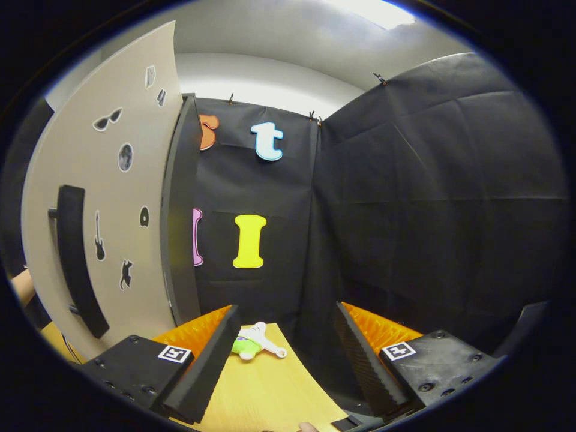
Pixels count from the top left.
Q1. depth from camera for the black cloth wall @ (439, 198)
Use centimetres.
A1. 44.6 cm.

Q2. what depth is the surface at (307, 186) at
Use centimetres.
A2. 108.2 cm.

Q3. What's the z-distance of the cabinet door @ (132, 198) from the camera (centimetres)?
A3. 21.9 cm.

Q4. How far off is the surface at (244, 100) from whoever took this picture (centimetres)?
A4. 93.2 cm.

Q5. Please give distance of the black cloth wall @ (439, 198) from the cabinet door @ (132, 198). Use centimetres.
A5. 72.4 cm.

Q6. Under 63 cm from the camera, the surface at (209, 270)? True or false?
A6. False.

